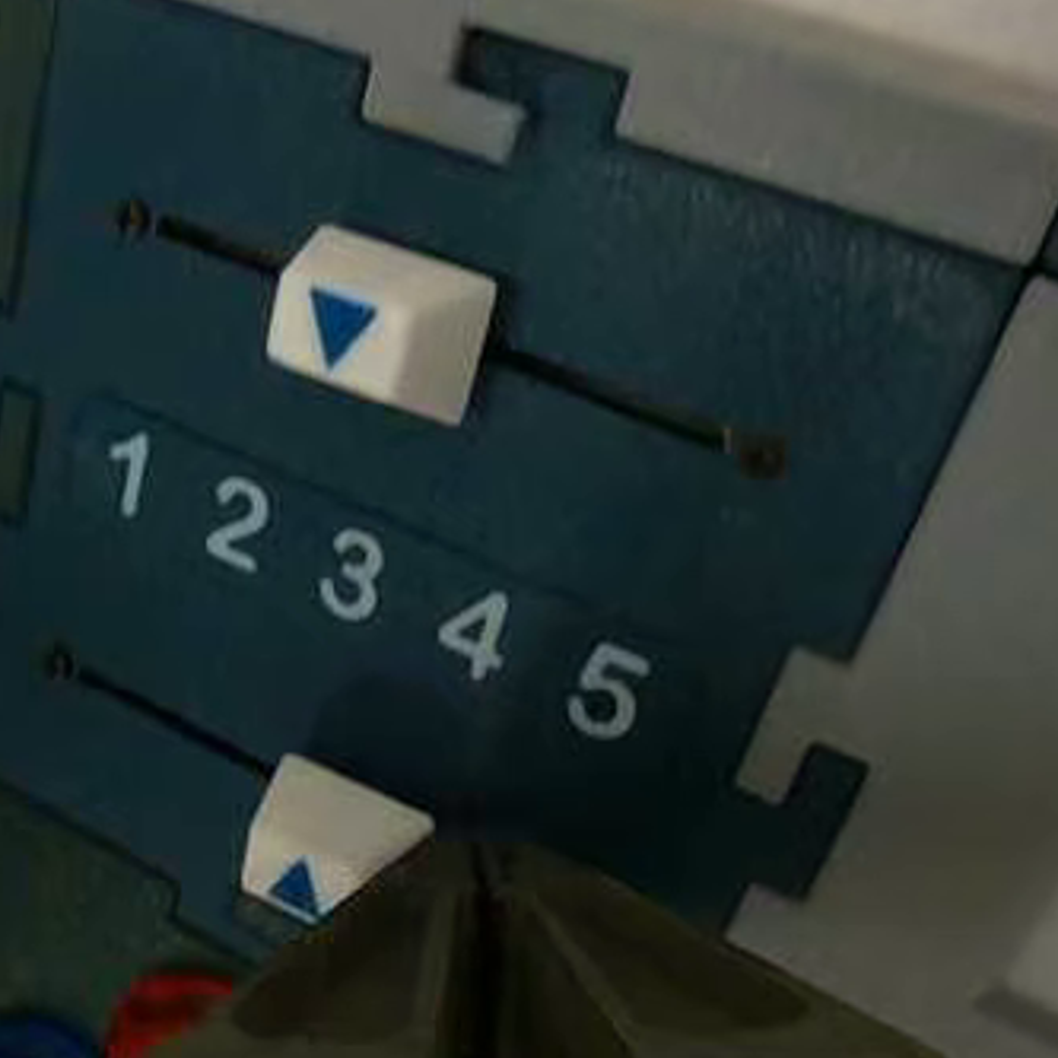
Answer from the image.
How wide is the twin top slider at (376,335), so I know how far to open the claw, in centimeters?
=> About 2.0 cm, judging by the image.
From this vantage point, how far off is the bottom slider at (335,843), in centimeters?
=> Roughly 14.5 cm.
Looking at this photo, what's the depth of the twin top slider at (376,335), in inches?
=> Looks like 4.7 in.
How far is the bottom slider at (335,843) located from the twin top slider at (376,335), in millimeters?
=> Around 55 mm.
